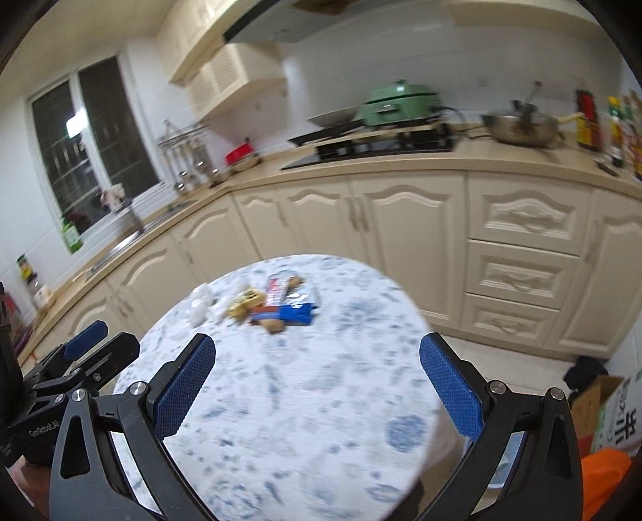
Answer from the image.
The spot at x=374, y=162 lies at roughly 711 mm from the camera.
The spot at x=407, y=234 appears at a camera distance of 805 mm.
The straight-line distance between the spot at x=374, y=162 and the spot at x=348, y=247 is 407 mm.
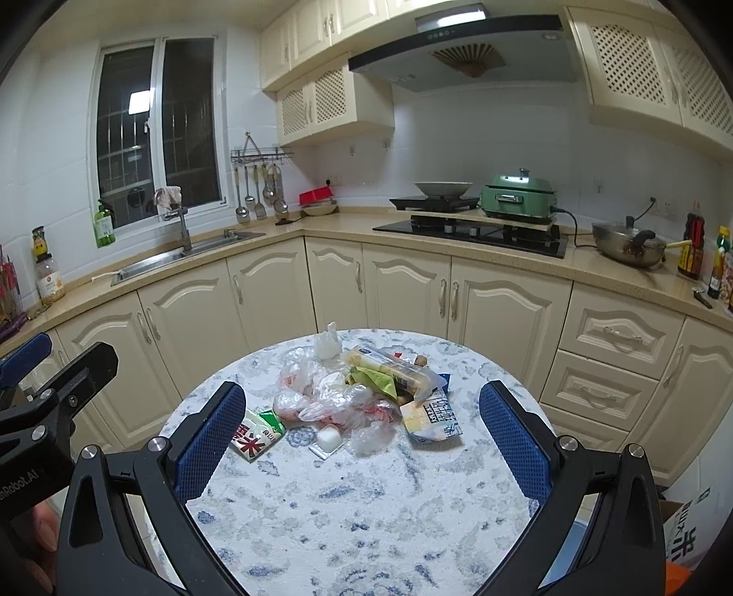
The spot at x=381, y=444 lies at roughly 317 mm from the camera.
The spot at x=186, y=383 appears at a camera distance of 1073 mm.
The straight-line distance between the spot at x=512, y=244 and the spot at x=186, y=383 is 1431 mm.
